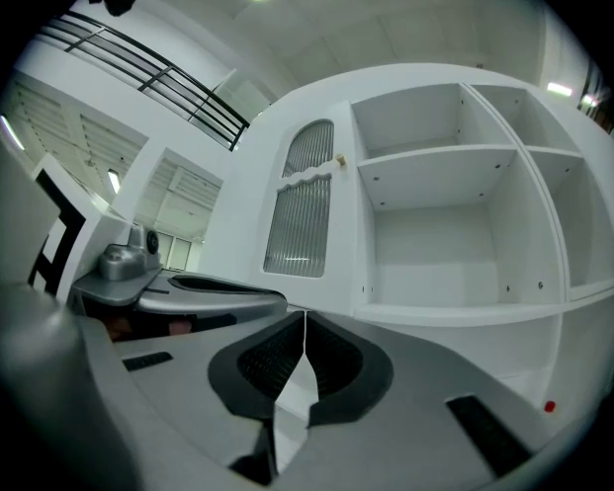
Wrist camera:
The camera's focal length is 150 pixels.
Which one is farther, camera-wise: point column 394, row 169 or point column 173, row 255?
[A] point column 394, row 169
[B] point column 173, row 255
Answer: B
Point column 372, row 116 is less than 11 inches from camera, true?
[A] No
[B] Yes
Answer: A
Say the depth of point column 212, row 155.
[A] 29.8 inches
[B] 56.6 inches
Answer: B
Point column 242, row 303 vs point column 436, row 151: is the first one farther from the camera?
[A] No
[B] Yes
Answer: A
